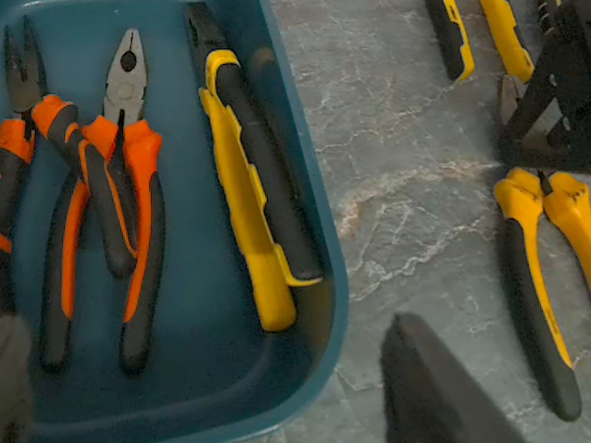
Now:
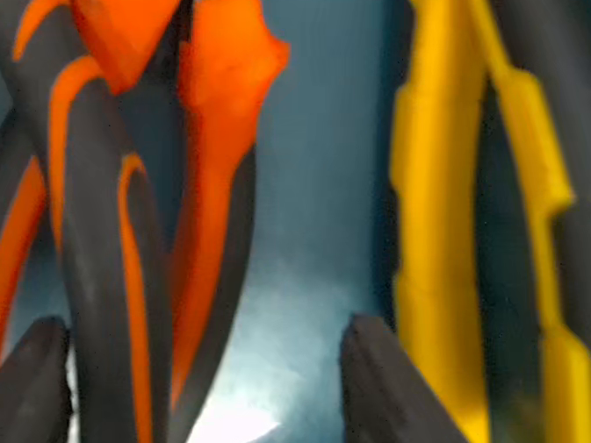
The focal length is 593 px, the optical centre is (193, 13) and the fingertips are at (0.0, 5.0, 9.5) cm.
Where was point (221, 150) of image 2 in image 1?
[143, 174]
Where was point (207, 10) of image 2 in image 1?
[128, 129]
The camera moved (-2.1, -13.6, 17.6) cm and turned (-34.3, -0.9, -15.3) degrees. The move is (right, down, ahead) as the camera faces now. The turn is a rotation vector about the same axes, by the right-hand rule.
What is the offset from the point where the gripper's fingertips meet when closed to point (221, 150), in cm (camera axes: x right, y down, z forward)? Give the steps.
Match in image 1: (143, 174)
Lens distortion: small
Corrected for the turn = (143, 174) rotated by (34.3, 0.9, 15.3) degrees = (159, -207)
Parallax in y = -207 - 150 = -357 px
Pixels from centre = -207 - 13 = -220 px
Depth = (focal length * move down - pixels from centre * move ahead) / parallax = (593 * (-13.6) - (-220) * 17.6) / (-357) = (-8064.8 - (-3872)) / (-357) = -4192.8 / (-357) = 11.7 cm
Right of the camera ≈ 0.6 cm
Down from the camera ≈ 2.5 cm
From the fingertips = (right, down, depth) - fingertips = (0.6, 2.5, 11.7) - (0.0, 5.0, 9.5) = (0.6, -2.5, 2.2) cm
Is that point where the fingertips would close? no
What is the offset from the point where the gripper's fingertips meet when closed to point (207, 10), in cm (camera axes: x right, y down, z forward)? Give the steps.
Match in image 1: (128, 129)
Lens distortion: small, but non-square pixels can throw off triangulation
Depth ≈ 11.2 cm
Right of the camera = (x - centre x) * depth / focal length = (207 - 193) * 11.2 / 593 = 0.3 cm
Down from the camera = (y - centre y) * depth / focal length = (10 - 13) * 11.2 / 593 = -0.1 cm
From the fingertips = (right, down, depth) - fingertips = (0.3, -0.1, 11.2) - (0.0, 5.0, 9.5) = (0.3, -5.1, 1.7) cm
Is that point where the fingertips would close? no
